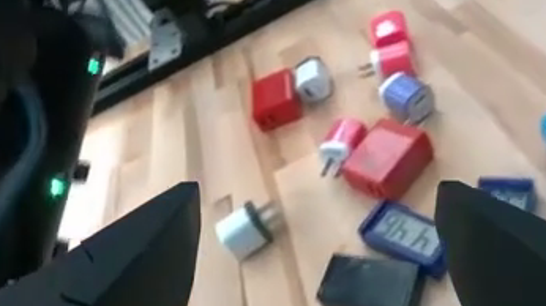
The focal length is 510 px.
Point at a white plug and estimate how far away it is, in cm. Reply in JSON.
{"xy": [313, 81], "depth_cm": 49.9}
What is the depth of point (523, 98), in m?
0.393
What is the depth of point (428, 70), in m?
0.472
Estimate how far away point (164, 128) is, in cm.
60.8
